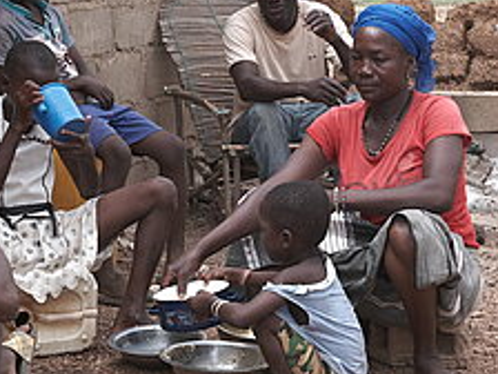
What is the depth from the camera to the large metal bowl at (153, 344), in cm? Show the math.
Edges: (117, 333), (203, 338)
True size across the line of sight ≈ 32.1 cm
Size in the image = sqrt((203 - 117)^2 + (338 - 333)^2) = 86 px
Focal length ≈ 1400 px
Distance = focal length * true size / size in the image = 1400 * 32.1 / 86 = 522.6 cm
